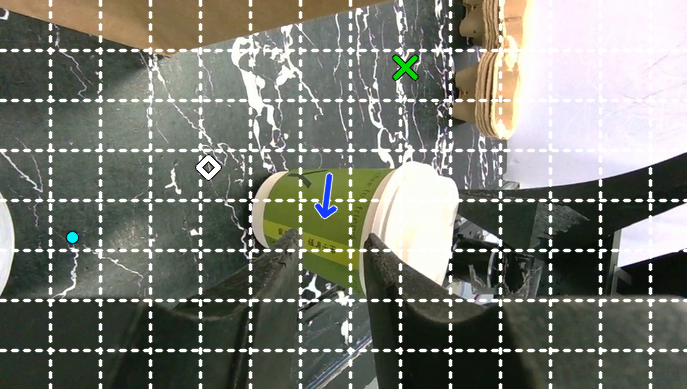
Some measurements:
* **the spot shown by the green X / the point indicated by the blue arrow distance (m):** 0.249
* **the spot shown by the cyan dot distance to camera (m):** 0.177
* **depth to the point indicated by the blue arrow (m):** 0.199
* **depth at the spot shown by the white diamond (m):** 0.227
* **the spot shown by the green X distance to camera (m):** 0.379
